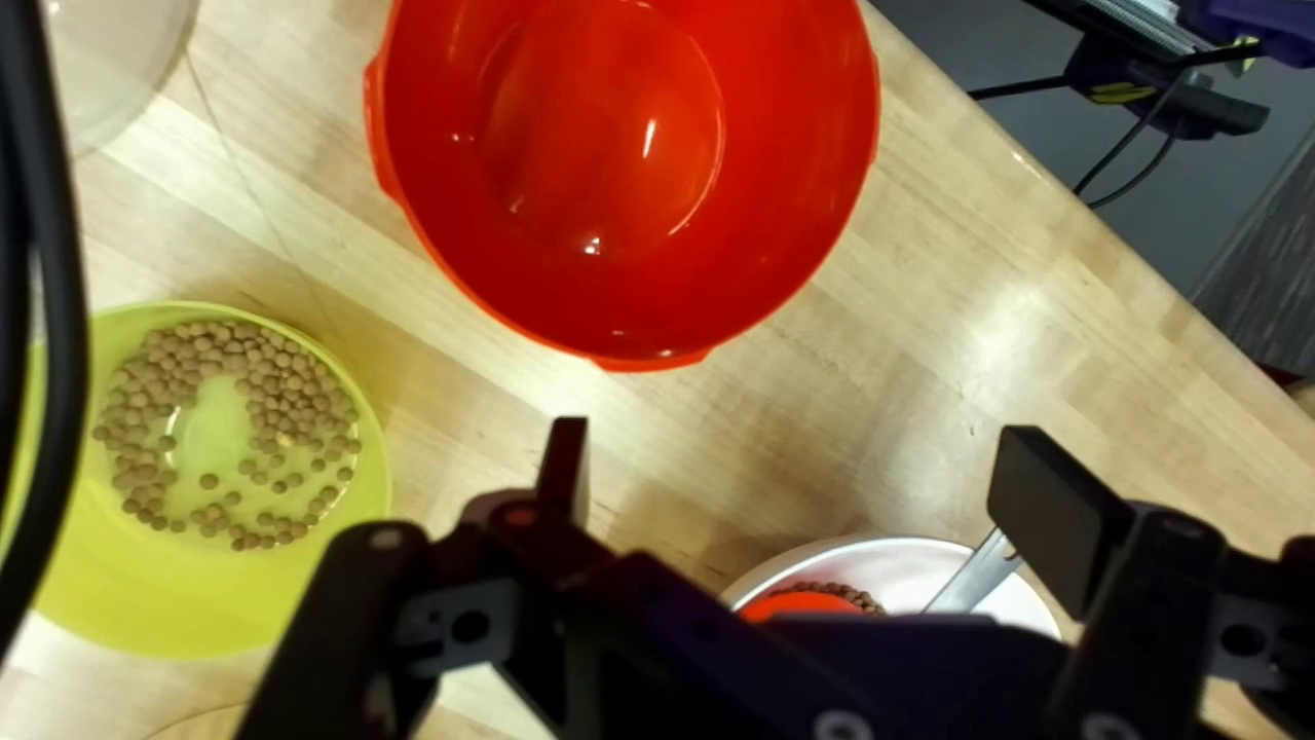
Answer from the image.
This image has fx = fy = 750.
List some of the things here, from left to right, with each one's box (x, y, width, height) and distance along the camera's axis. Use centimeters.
yellow-green bowl: [4, 302, 386, 357]; 25.5 cm
red plastic bowl: [366, 0, 512, 371]; 28.3 cm
white bowl: [721, 535, 339, 104]; 31.2 cm
metal spoon: [924, 528, 98, 86]; 27.1 cm

